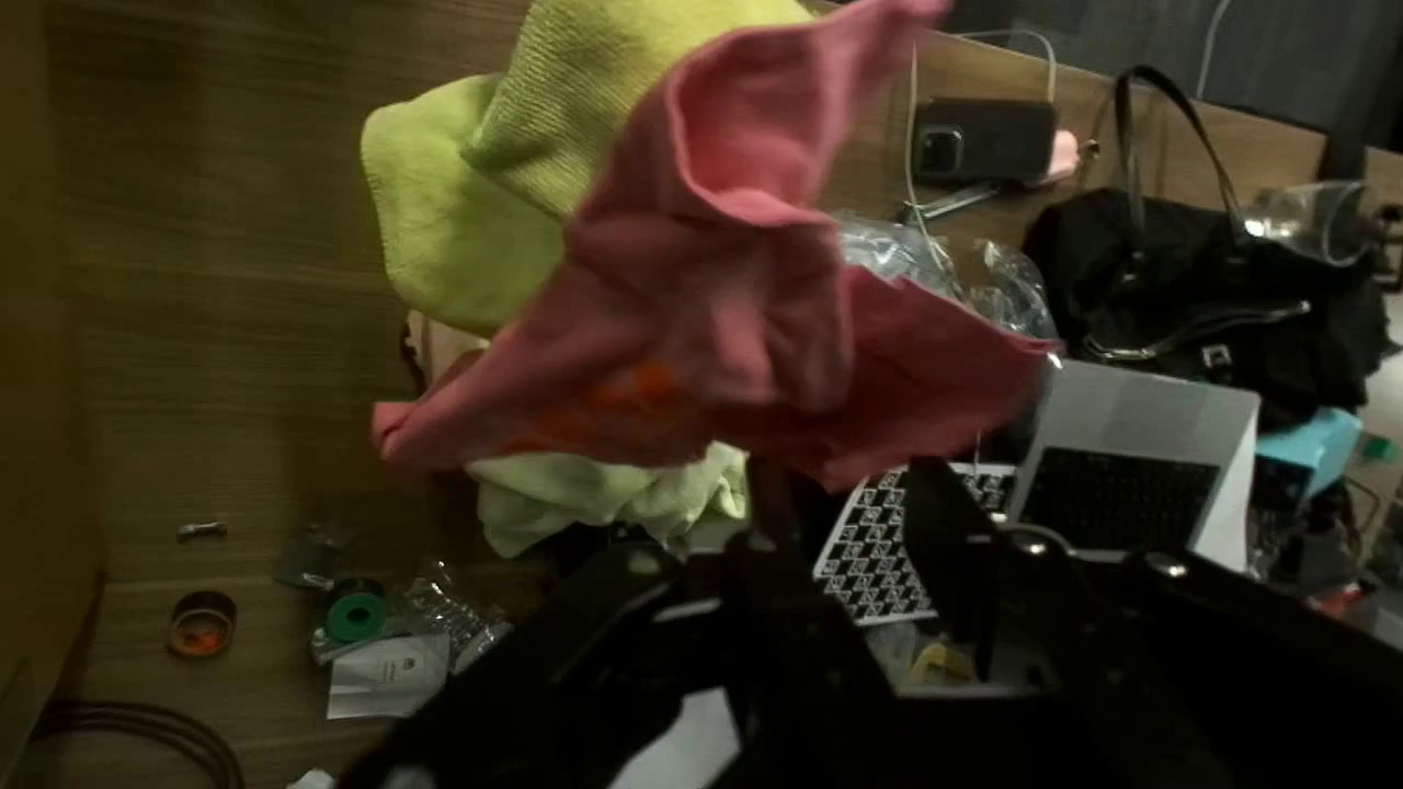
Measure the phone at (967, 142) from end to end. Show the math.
Physical size: about 13.7 cm
Endpoints: (911, 142), (1052, 142)
Size in pixels = 1052 - 911 = 141 px
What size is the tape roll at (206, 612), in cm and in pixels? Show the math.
Physical size: about 5.7 cm
Endpoints: (199, 658), (205, 591)
Size in pixels = sqrt((205 - 199)^2 + (658 - 591)^2) = 67 px
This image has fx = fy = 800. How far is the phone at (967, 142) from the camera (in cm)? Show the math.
Depth = focal length * physical size / size in pixels = 800 * 13.7 / 141 = 77.7 cm
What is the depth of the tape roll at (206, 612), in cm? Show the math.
Depth = focal length * physical size / size in pixels = 800 * 5.7 / 67 = 68.1 cm
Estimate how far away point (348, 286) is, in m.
0.638
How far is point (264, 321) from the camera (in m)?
0.625
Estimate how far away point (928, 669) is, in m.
0.923
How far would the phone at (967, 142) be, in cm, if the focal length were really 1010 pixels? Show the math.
Depth = focal length * physical size / size in pixels = 1010 * 13.7 / 141 = 98.1 cm
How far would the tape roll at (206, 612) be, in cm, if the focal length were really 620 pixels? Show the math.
Depth = focal length * physical size / size in pixels = 620 * 5.7 / 67 = 52.7 cm
